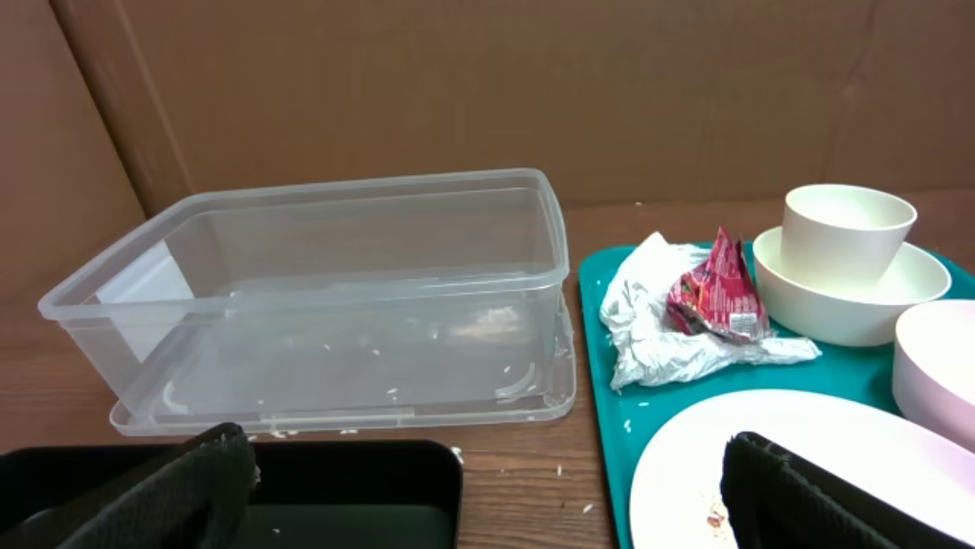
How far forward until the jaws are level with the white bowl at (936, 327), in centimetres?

17.7

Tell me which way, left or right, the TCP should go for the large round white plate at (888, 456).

right

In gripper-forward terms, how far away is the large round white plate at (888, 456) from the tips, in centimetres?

12.0

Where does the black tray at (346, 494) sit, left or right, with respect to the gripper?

left

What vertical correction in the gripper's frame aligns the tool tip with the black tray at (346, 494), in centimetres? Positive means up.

-15.6

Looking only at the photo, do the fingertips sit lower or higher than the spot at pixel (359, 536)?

higher

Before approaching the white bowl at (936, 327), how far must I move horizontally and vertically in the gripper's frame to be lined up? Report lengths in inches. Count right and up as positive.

10.4, -3.2

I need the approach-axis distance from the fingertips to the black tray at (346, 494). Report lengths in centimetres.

12.1

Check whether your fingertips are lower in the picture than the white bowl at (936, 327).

yes

